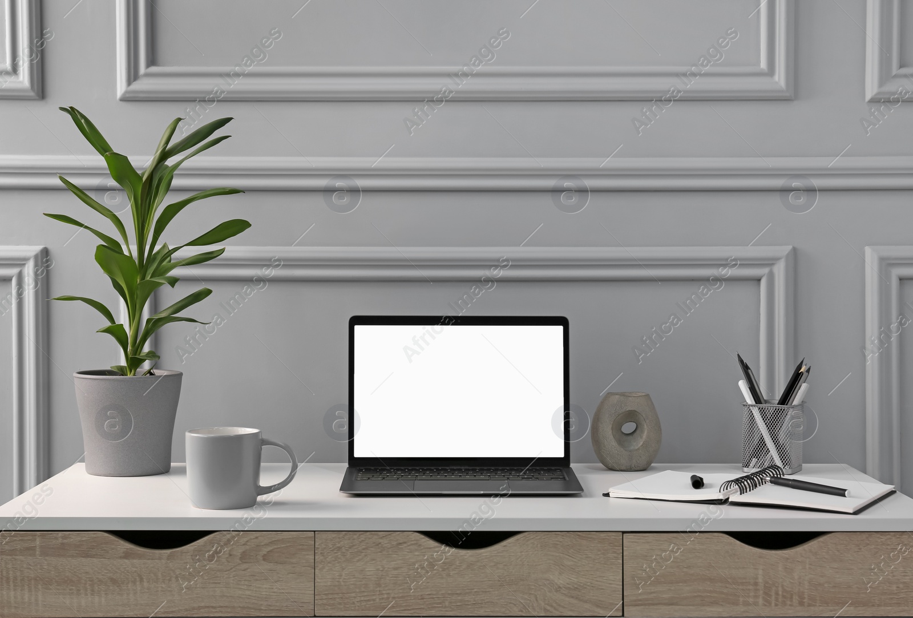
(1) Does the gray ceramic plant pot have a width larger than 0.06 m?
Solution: Yes
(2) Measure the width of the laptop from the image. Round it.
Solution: Approx. 0.3 m
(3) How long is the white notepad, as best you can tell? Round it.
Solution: Approx. 0.3 m
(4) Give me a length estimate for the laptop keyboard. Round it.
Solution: Approx. 0.3 m
